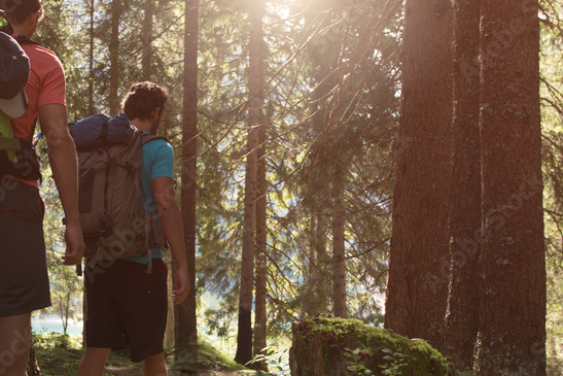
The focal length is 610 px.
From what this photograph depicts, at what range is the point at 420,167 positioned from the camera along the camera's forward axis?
6.09 metres

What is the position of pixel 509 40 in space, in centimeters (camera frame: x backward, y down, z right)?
(-480, -110, 170)

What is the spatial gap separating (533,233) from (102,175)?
10.3 feet

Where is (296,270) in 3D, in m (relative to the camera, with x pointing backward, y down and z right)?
(-17.51, 2.37, 0.42)

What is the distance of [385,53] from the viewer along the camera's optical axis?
11.8 m

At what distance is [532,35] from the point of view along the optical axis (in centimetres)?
484

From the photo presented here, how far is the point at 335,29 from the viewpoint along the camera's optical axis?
9015mm

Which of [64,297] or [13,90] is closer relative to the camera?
[13,90]

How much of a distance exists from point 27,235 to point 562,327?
1633cm

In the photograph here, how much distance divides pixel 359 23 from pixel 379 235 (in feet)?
17.5

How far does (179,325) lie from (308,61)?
706 centimetres

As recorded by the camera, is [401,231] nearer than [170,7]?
Yes

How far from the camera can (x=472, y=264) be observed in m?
5.83

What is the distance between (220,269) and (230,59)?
5793mm

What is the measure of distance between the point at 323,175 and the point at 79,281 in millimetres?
22747

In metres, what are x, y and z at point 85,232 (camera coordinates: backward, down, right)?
(-3.71, 0.27, -1.21)

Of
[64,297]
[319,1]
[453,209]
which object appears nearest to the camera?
[453,209]

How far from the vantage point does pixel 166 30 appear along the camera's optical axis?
562 inches

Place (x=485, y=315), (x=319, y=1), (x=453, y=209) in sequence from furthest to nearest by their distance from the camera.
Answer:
(x=319, y=1) > (x=453, y=209) > (x=485, y=315)

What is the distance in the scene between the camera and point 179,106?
17.0m

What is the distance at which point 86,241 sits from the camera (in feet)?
12.2

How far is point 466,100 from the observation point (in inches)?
240

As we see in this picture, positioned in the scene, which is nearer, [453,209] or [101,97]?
[453,209]
